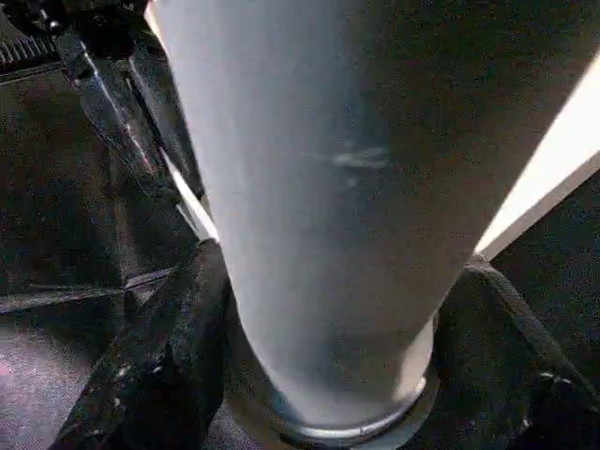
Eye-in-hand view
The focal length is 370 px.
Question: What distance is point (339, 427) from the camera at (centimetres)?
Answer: 8.7 centimetres

